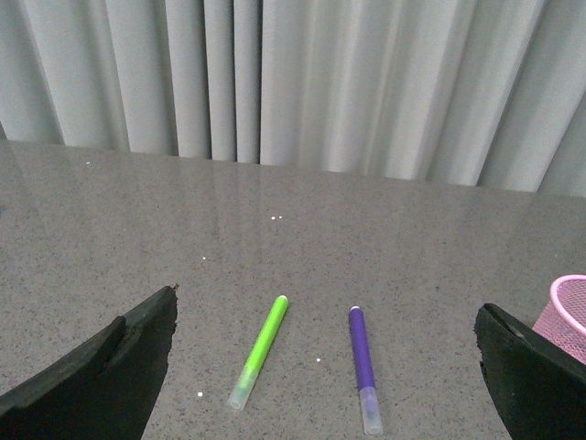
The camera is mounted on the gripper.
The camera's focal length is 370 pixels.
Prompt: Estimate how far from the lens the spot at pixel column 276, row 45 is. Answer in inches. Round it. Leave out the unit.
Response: 24

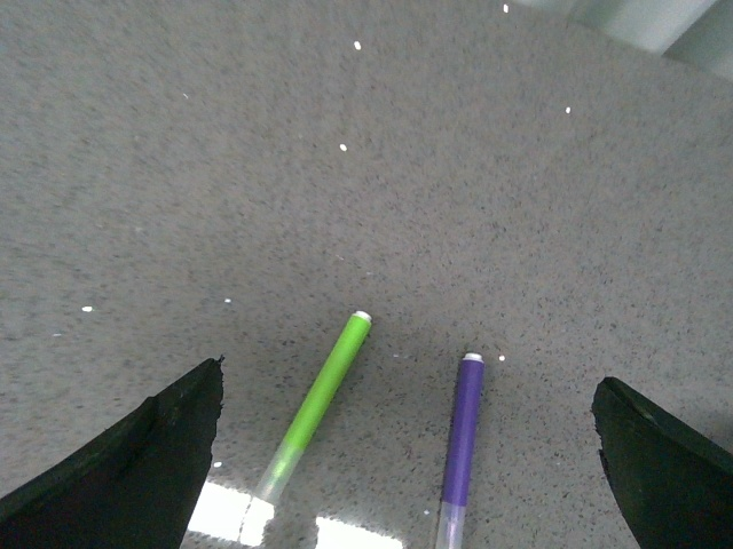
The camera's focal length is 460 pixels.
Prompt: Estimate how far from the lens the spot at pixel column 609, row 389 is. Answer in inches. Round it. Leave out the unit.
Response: 4

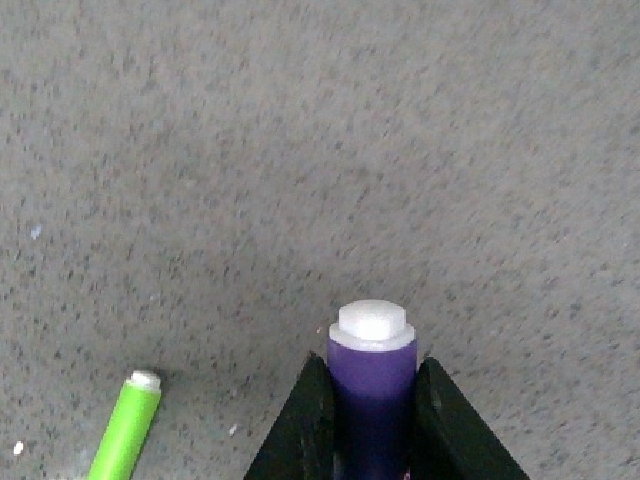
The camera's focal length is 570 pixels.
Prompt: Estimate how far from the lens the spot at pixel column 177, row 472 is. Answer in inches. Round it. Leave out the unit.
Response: 9

